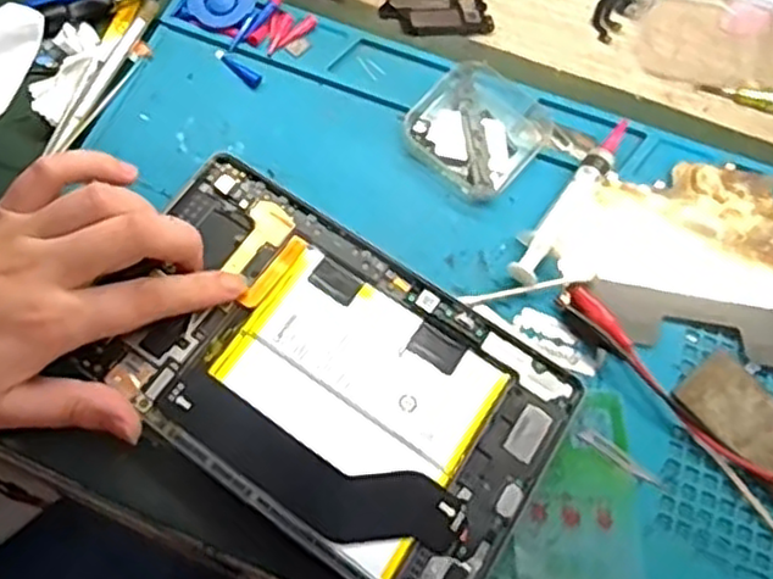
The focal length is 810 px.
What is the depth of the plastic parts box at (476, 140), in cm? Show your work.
Opposite edges: (431, 88), (521, 171)
Real size ≈ 6.5 cm
Apparent size = √((521 - 431)² + (171 - 88)²) = 122 px
Depth = focal length · real size / apparent size = 810 · 6.5 / 122 = 43.2 cm
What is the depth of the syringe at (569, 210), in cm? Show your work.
Opposite edges: (625, 120), (517, 281)
Real size ≈ 9.7 cm
Apparent size = √((625 - 517)² + (281 - 120)²) = 194 px
Depth = focal length · real size / apparent size = 810 · 9.7 / 194 = 40.5 cm
